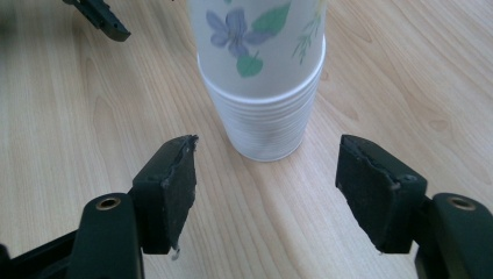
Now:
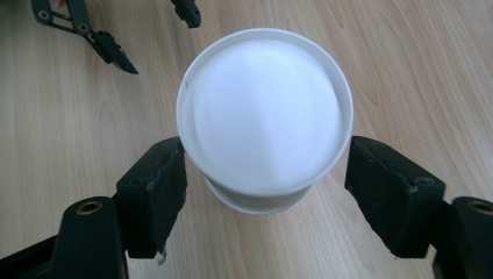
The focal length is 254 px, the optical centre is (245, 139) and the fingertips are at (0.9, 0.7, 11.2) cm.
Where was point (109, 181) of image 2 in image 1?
[111, 173]
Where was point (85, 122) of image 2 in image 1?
[80, 117]
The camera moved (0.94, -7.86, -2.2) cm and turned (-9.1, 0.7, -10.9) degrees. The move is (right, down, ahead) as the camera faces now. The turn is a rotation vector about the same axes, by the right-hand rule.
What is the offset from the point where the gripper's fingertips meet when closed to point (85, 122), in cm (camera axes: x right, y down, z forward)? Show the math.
Match in image 1: (80, 117)
Lens distortion: small
With the camera's turn undone = (80, 117) rotated by (9.1, -0.7, 10.9) degrees = (81, 42)
Parallax in y = 42 − 122 = -80 px
Pixels from centre = 42 − 139 = -97 px
Depth = (focal length × move down − pixels from centre × move ahead) / parallax = (254 × (-7.86) − (-97) × (-2.2)) / (-80) = (-1996.44 − 213.4) / (-80) = -2209.84 / (-80) = 27.6 cm
Right of the camera ≈ -17.6 cm
Down from the camera ≈ -1.8 cm
Offset = (right, down, depth) − fingertips = (-17.6, -1.8, 27.6) − (0.9, 0.7, 11.2) = (-18.5, -2.5, 16.4) cm
Between the fingers? no
